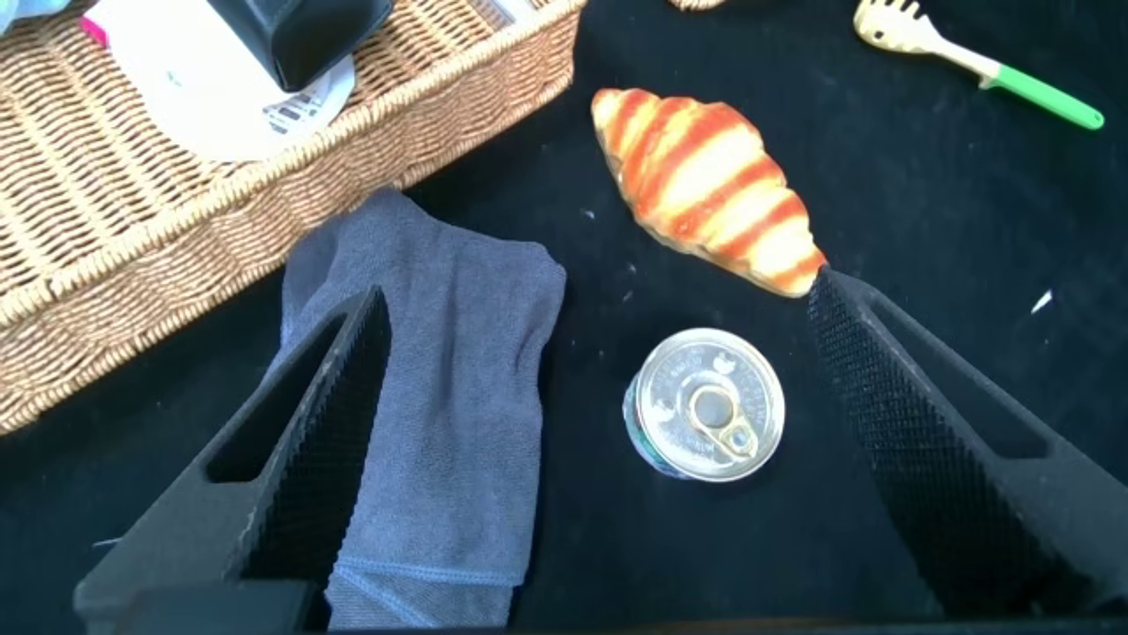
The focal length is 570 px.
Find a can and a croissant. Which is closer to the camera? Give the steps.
Can: at (702, 403), depth ≈ 24.7 cm
Croissant: at (714, 203), depth ≈ 28.1 cm
Depths: 24.7 < 28.1
Closer to the camera: can
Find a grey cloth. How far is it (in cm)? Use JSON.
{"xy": [432, 558], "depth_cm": 23.4}
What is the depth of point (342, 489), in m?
0.10
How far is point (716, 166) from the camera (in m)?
0.28
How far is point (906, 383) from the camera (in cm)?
9.2
